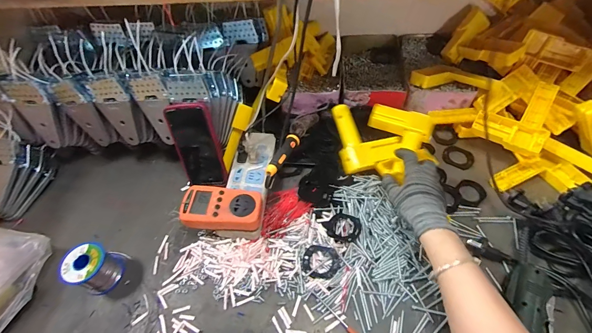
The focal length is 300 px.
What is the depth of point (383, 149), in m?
0.54
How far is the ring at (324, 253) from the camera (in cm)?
48.2
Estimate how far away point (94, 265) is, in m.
0.45
